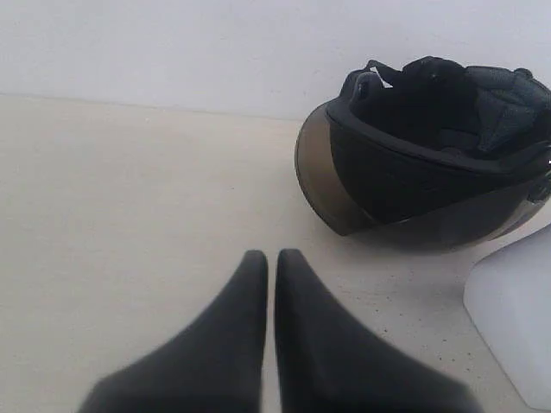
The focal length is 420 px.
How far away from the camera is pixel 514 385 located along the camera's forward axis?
32.1cm

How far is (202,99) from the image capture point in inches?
25.27

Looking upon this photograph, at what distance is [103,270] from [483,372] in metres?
0.310

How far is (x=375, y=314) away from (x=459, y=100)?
0.291 m

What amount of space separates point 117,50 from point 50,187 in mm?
250

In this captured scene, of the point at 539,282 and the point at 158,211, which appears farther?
the point at 158,211

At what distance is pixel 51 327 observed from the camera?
1.021 ft

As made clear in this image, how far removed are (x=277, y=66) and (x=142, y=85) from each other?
0.203 metres

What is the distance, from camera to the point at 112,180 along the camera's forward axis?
470 mm

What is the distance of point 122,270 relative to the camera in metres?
0.364

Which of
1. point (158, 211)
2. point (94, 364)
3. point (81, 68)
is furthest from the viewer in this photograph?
point (81, 68)

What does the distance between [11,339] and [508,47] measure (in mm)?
715

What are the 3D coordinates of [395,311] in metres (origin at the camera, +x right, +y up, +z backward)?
(0.101, -0.088, -0.365)

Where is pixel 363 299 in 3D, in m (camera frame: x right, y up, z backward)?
(0.075, -0.080, -0.371)

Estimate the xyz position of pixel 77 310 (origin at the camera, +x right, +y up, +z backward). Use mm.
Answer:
(-149, -78, -326)

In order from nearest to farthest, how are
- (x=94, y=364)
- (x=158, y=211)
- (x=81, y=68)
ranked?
(x=94, y=364) → (x=158, y=211) → (x=81, y=68)

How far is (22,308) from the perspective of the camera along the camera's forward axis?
321mm

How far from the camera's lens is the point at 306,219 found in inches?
17.96

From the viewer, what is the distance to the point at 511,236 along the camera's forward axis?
478 millimetres

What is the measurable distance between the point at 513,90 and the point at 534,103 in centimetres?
2.8

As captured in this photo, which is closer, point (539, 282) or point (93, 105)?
point (539, 282)

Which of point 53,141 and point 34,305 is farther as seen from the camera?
point 53,141

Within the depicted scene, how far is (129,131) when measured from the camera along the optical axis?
1.871 ft
